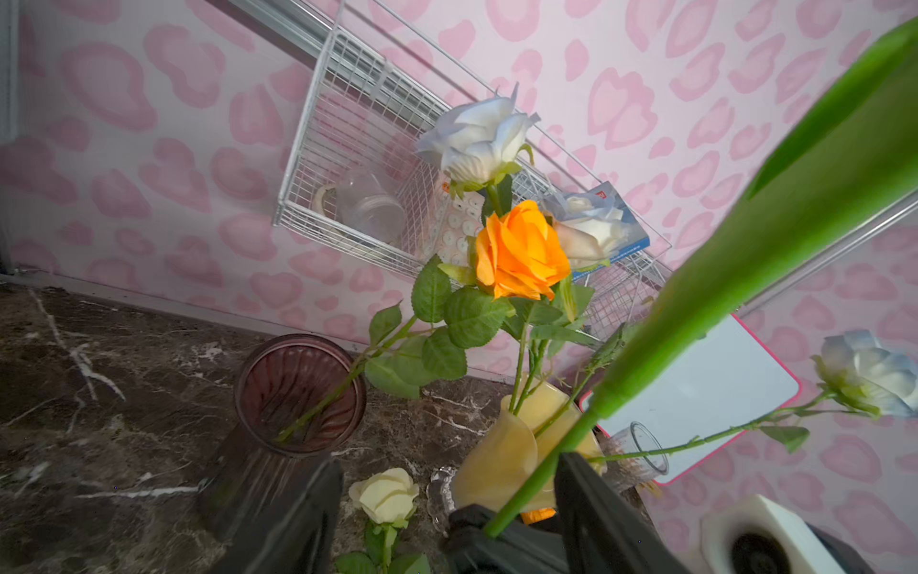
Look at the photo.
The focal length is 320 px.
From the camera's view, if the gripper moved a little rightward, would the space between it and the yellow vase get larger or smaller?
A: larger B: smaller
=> B
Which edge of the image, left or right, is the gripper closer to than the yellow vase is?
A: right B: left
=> B
